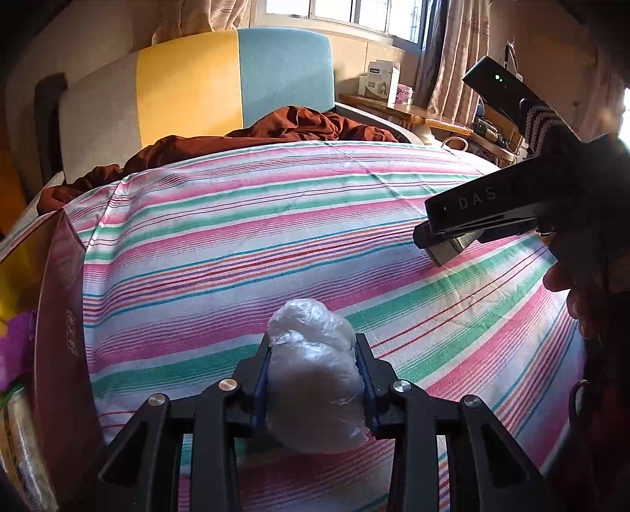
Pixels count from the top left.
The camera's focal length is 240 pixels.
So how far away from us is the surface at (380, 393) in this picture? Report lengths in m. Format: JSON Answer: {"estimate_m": 0.073}
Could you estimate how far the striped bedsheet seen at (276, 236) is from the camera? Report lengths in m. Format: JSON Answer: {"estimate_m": 0.198}
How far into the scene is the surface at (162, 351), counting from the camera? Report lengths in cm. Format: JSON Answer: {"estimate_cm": 11.9}
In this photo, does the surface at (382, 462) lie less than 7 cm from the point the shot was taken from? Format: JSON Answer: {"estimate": false}
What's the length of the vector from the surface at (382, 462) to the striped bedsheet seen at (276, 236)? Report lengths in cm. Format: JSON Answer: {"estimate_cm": 17.7}
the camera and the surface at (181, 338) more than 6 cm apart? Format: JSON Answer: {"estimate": true}
